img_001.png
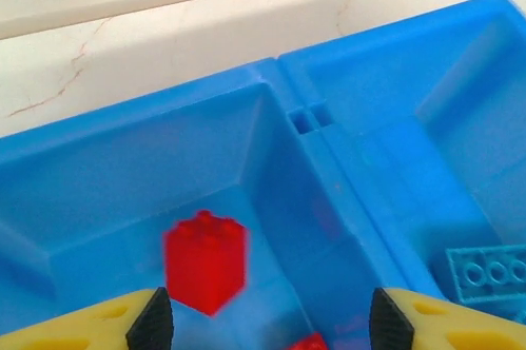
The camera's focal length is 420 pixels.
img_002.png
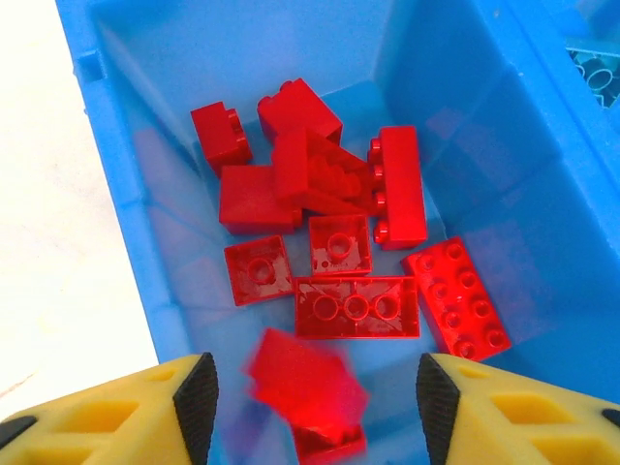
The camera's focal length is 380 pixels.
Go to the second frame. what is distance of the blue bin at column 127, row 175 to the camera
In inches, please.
4.9 inches, roughly.

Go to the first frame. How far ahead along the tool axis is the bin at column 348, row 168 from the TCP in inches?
Approximately 3.4 inches.

